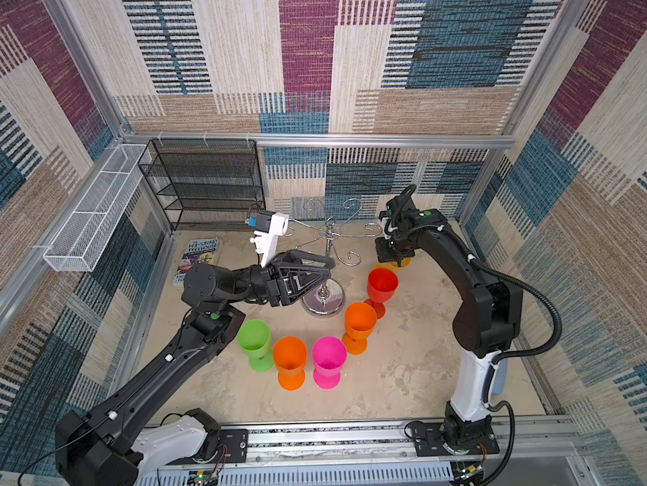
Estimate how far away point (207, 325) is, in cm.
51.3
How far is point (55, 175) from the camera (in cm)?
71.0
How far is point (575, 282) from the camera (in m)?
0.76
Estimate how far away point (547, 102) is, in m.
0.83
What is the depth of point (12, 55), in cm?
60.6
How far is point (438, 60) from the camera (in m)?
0.82
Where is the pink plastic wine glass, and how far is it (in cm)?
(328, 357), 79.7 cm
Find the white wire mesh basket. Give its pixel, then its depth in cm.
(74, 247), 71.1 cm
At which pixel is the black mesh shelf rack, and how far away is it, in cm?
(217, 184), 112.4 cm
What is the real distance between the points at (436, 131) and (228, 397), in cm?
101.7
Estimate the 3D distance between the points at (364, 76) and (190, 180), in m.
0.68
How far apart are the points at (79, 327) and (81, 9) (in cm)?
76.1
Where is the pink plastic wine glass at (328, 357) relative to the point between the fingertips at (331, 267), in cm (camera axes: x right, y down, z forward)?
1.9, 24.9, 30.0
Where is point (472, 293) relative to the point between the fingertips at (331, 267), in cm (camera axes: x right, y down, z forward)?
24.1, 4.5, 2.2
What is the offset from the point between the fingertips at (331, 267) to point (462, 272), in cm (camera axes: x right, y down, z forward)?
24.8, 1.3, 6.9
